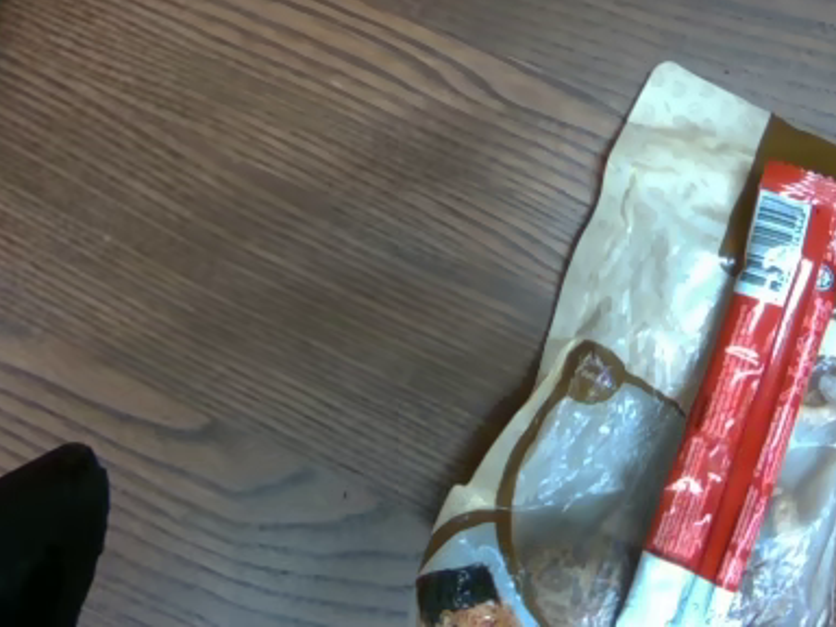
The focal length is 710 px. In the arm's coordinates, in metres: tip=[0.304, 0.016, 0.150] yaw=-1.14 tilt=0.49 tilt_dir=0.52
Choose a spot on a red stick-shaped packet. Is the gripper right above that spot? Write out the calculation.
Red stick-shaped packet: at (813, 212)
Going straight down, the gripper lands at: (486, 347)
Gap right in the image ≈ 0.099 m
Gap up in the image ≈ 0.047 m
Image right, in the arm's axes = (cos(yaw), sin(yaw)) = (cos(-1.14), sin(-1.14)) = (0.418, -0.909)
Image up, in the arm's axes = (-sin(yaw), cos(yaw)) = (0.909, 0.418)
Move = gap right * image right + gap up * image up = 0.099 * (0.418, -0.909) + 0.047 * (0.909, 0.418) = (0.084, -0.070) m
New position = tip + move = (0.304, 0.016) + (0.084, -0.070) = (0.388, -0.054) m
Distance to move = sqrt(0.084^2 + (-0.070)^2) = 0.109 m
Lined up (within 0.02 m)? 0.109 >= 0.02, so no
